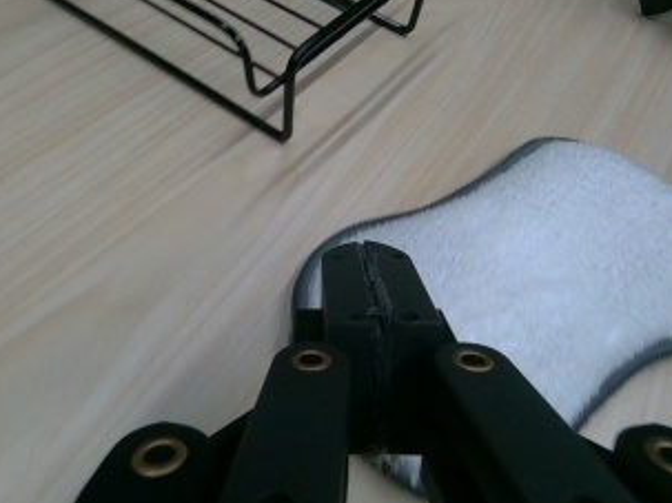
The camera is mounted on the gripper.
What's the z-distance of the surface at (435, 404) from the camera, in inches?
Close to 3 in.

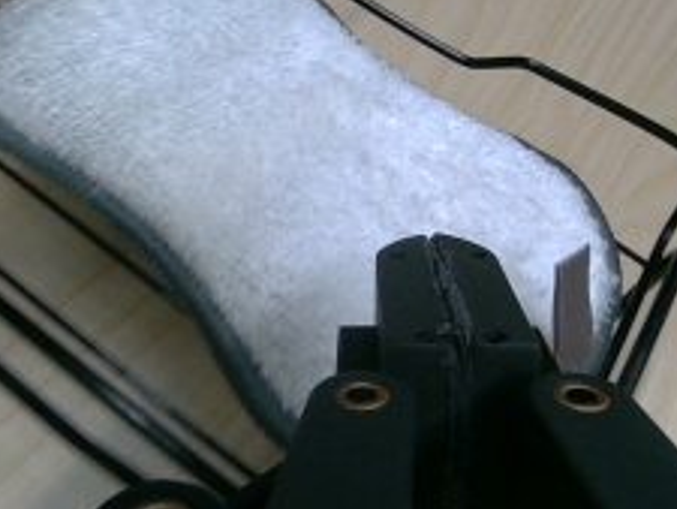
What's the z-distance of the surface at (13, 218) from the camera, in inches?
Close to 7 in.

